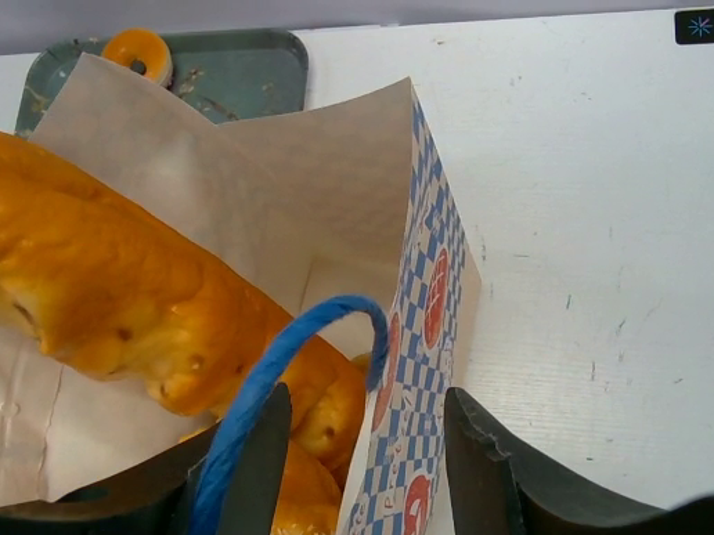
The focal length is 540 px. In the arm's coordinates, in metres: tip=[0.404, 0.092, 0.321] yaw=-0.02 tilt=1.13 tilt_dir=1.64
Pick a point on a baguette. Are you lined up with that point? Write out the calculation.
Baguette: pixel (53, 256)
Going straight down, the gripper lands at: (414, 429)
Offset right in the image ~ -0.110 m
Offset up in the image ~ 0.051 m
Image right, in the arm's axes = (cos(yaw), sin(yaw)) = (cos(-0.02), sin(-0.02)) = (1.000, -0.020)
Image up, in the arm's axes = (-sin(yaw), cos(yaw)) = (0.020, 1.000)
Move = offset right * image right + offset up * image up = -0.110 * (1.000, -0.020) + 0.051 * (0.020, 1.000) = (-0.109, 0.053) m
Target = tip + move = (0.404, 0.092) + (-0.109, 0.053) = (0.295, 0.145) m
Length of the move = sqrt((-0.109)**2 + 0.053**2) = 0.121 m
Lined up (within 0.02 m)? 0.121 >= 0.02, so no
